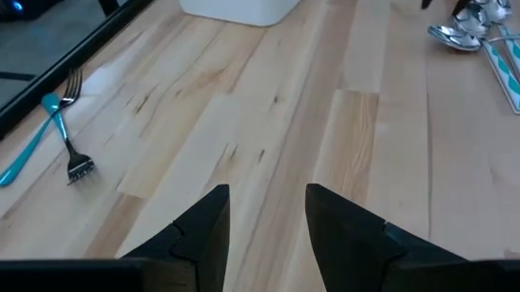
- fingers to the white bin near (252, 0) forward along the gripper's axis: 36.3 cm.
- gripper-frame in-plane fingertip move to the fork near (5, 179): Left 25.2 cm / down 8.5 cm.
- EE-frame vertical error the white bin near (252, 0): Up 9.8 cm.
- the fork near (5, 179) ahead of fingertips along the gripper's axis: 18.5 cm.
